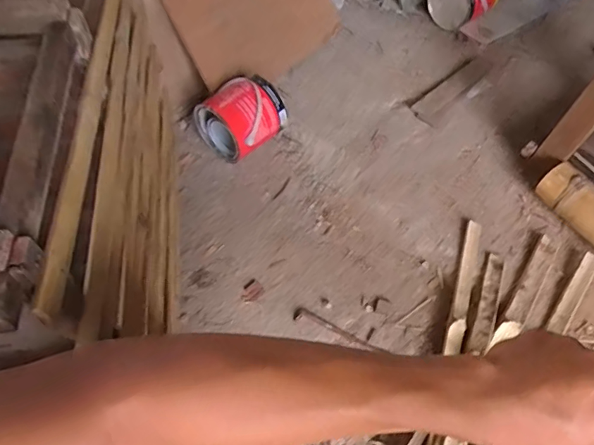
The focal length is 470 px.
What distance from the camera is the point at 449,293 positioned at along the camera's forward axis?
935 millimetres

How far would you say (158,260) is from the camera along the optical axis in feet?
2.35

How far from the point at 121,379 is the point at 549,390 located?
0.26m

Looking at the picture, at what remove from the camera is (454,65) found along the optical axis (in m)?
1.33

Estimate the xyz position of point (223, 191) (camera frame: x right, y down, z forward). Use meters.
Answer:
(-0.170, -0.072, 1.109)

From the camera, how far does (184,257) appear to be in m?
0.99

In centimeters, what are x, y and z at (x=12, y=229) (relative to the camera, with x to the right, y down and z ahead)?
(-21.4, 0.5, 36.9)

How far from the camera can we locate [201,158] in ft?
3.77

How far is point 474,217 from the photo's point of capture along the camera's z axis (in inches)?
40.21

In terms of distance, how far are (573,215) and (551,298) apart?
195 mm

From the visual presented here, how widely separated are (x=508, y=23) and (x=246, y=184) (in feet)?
3.42

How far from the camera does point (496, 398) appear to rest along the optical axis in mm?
287

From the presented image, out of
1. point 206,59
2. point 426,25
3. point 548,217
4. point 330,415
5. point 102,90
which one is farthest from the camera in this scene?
point 426,25

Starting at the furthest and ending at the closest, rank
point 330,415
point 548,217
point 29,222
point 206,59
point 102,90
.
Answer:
point 206,59 → point 548,217 → point 102,90 → point 29,222 → point 330,415

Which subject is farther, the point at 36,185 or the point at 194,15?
the point at 194,15

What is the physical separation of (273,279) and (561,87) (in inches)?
39.77

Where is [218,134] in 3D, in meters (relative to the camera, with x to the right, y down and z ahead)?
(-0.185, -0.211, 1.131)

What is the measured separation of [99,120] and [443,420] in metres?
0.45

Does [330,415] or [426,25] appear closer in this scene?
[330,415]

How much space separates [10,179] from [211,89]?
0.86m

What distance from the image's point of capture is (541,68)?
1.35 m

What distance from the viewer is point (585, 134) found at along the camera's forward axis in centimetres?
94.2
